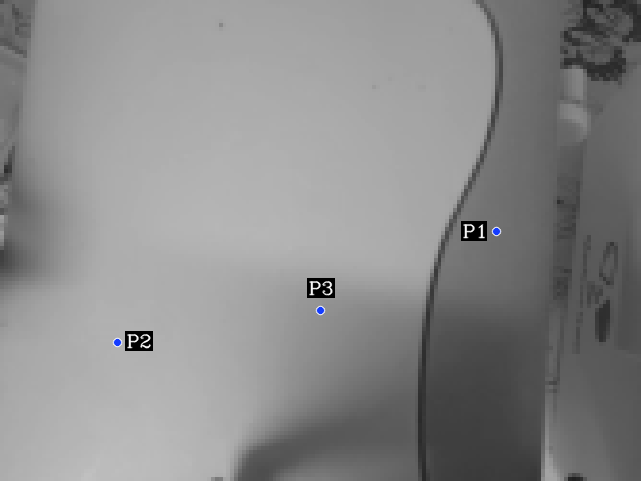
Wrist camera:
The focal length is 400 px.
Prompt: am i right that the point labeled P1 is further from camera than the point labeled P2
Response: No

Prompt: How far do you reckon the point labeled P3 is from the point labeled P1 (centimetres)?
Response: My estimate is 4.4 centimetres.

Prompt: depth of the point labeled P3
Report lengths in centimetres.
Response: 9.7 centimetres, roughly.

